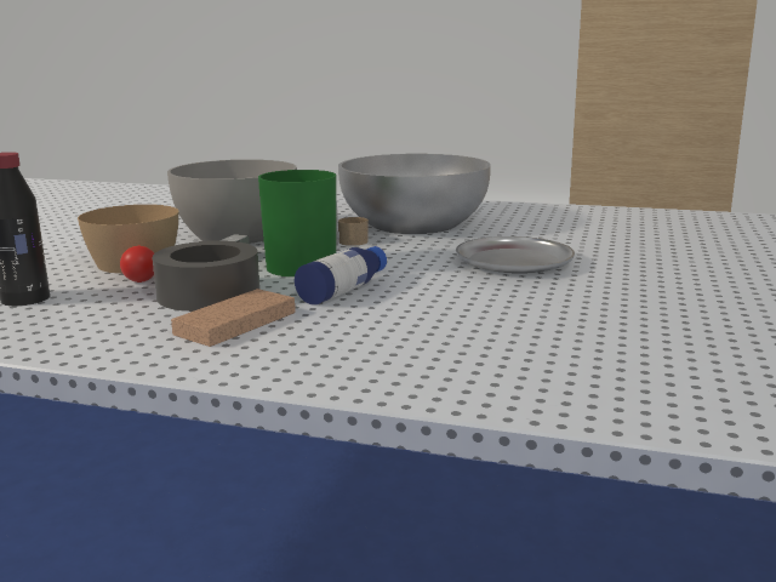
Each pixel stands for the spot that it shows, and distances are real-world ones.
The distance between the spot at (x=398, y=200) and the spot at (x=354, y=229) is 7.3 cm.
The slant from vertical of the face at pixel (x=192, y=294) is 0°.
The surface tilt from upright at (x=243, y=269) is 0°.
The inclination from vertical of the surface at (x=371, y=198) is 14°.
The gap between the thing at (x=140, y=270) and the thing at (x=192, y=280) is 2.8 cm.
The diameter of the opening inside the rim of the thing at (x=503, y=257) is 14.1 cm.
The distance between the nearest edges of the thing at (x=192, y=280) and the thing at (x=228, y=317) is 1.3 cm.
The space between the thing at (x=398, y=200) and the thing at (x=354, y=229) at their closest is 1.7 cm.
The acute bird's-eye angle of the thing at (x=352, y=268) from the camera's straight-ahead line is 34°.
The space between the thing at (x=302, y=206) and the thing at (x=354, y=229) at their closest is 7.3 cm.
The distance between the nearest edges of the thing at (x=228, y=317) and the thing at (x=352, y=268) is 2.9 cm.
